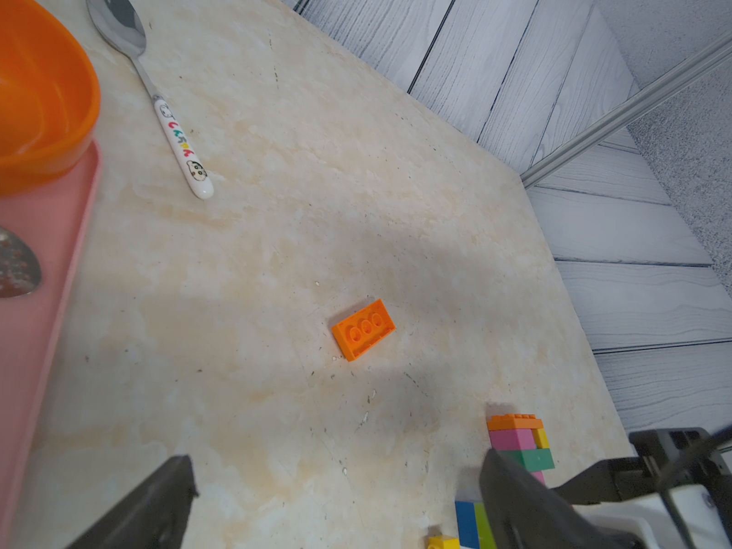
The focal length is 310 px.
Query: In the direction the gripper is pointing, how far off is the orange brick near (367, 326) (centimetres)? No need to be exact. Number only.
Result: 17
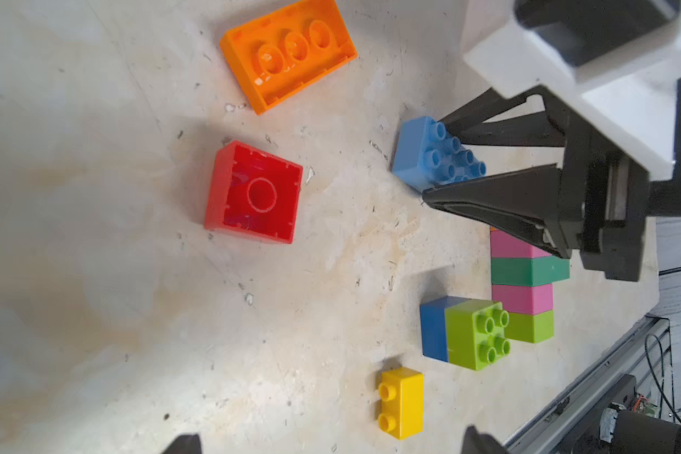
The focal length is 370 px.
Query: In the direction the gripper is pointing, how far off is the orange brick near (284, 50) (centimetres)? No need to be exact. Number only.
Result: 12
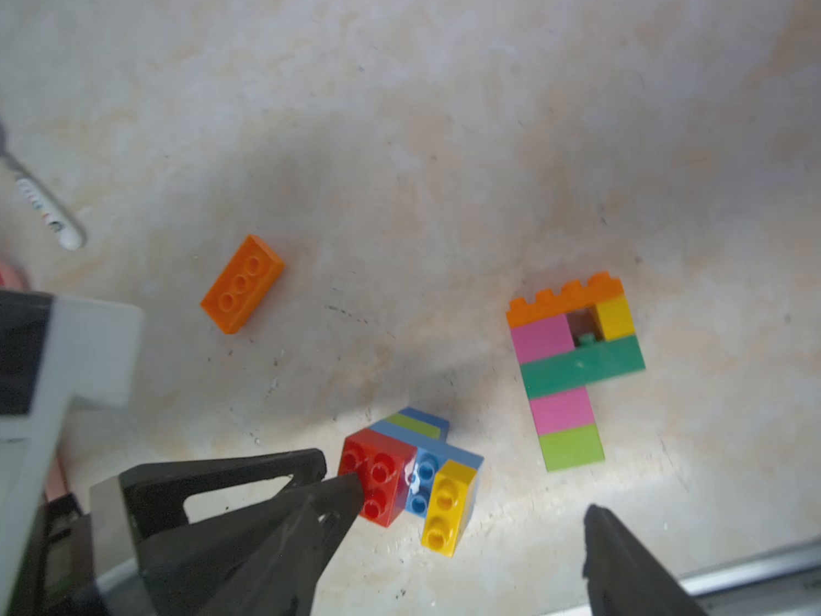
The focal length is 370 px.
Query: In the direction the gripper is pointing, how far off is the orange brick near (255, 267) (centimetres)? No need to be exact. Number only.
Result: 19
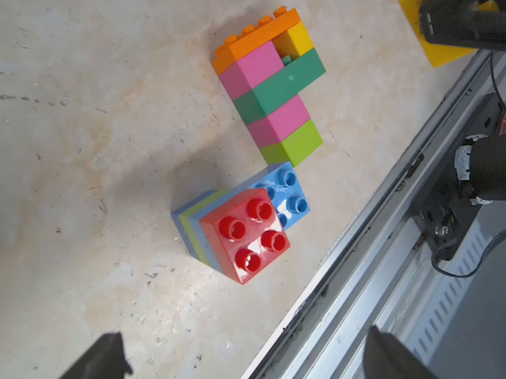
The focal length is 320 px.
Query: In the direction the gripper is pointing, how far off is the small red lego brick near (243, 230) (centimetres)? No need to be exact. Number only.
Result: 5
